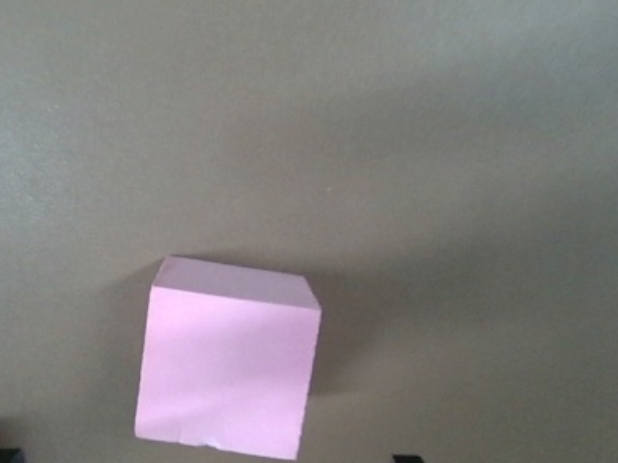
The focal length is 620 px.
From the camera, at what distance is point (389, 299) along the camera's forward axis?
0.940ft

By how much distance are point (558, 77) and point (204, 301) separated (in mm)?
182

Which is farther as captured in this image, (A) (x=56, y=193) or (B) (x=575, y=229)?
(B) (x=575, y=229)

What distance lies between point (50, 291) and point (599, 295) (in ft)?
0.827

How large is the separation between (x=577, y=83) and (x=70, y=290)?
242 millimetres

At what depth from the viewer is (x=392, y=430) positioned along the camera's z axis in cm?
29.6

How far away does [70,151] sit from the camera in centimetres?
26.2

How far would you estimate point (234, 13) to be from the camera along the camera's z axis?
0.857ft

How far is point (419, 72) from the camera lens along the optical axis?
0.273 meters

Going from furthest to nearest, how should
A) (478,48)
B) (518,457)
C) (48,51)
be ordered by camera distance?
(518,457)
(478,48)
(48,51)

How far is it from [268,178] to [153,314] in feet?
0.283

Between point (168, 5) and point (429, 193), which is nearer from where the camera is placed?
point (168, 5)

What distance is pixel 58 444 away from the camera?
0.280m

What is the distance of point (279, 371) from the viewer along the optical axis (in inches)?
8.80

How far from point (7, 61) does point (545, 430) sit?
29.9 cm

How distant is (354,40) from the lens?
10.56 inches

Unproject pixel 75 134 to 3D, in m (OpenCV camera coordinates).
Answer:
(-0.102, -0.042, 0.261)

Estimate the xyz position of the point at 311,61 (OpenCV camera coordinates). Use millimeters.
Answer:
(0, -73, 268)

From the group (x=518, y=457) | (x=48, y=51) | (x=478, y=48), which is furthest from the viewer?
(x=518, y=457)

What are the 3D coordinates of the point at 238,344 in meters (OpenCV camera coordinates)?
(-0.026, 0.041, 0.221)

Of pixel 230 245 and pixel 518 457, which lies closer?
pixel 230 245

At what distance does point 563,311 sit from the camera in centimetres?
29.6

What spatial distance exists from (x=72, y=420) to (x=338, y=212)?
0.520ft
